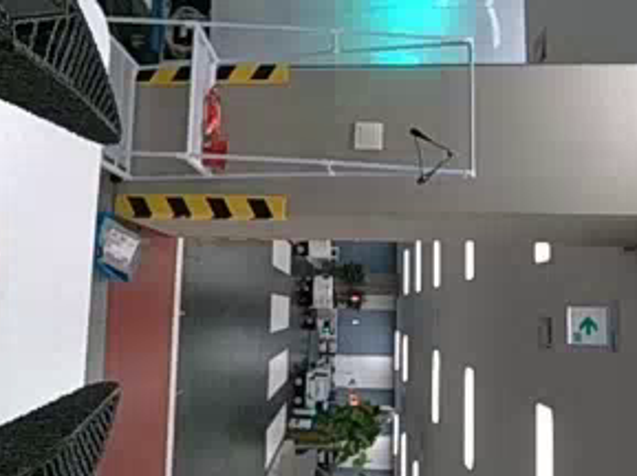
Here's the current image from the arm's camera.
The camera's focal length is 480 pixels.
The sign at x=589, y=318 measures 0.8 ft across.
Along the camera's viewing axis, the sign at x=589, y=318 is 9.3 ft out.
